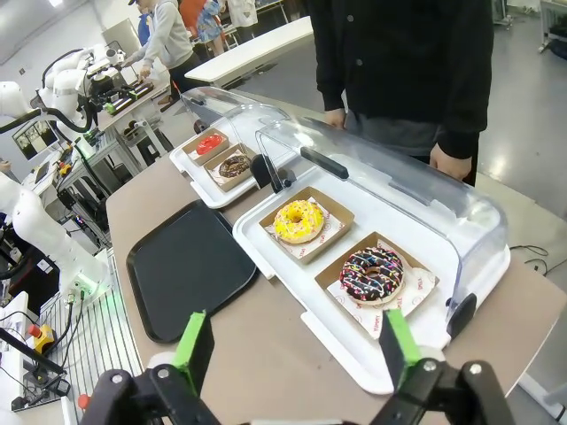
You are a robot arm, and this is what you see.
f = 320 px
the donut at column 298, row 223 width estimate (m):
0.089
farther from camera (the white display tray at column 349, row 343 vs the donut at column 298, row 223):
donut
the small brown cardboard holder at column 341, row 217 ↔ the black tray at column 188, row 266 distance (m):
0.336
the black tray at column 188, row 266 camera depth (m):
0.657
